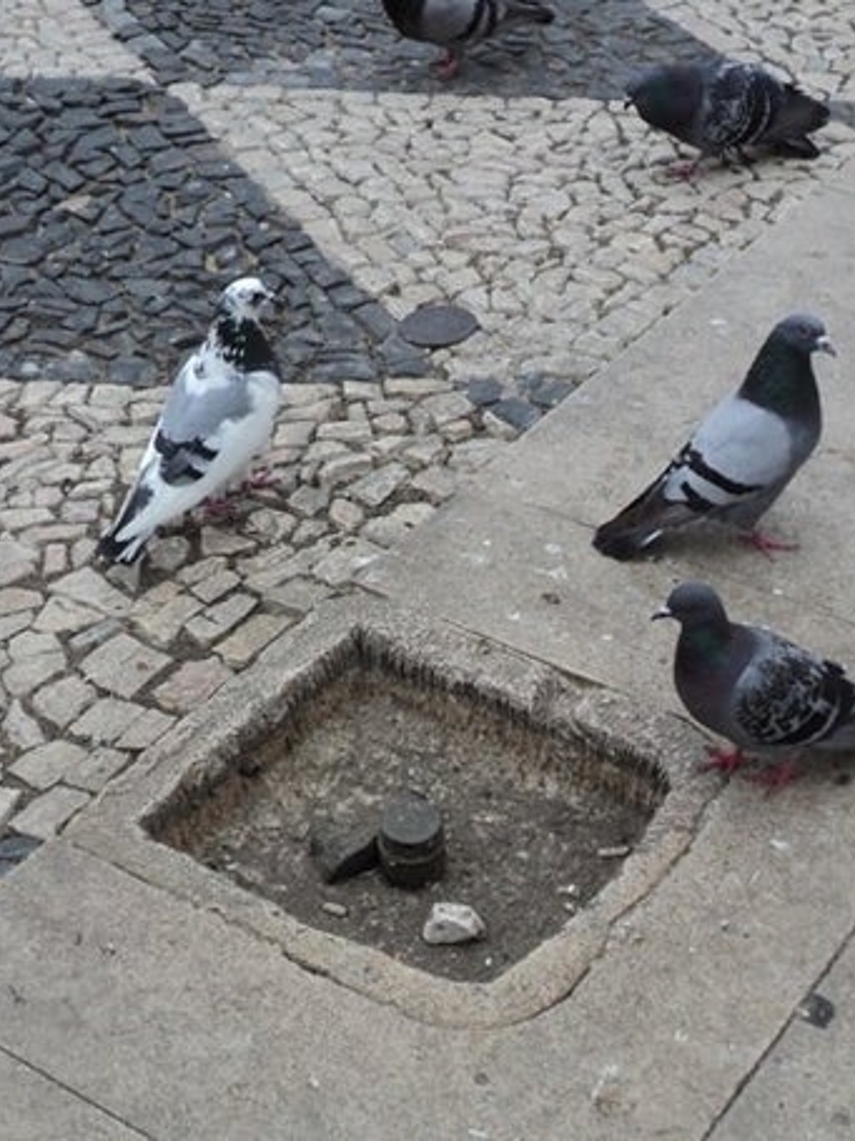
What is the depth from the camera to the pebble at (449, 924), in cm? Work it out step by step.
Edge pixels: (420, 928), (486, 928)
Actual span parallel to the image plane ≈ 15.6 cm
Apparent span = 486 - 420 = 66 px
Focal length ≈ 1870 px
Depth = focal length · actual span / apparent span = 1870 · 15.6 / 66 = 442.0 cm
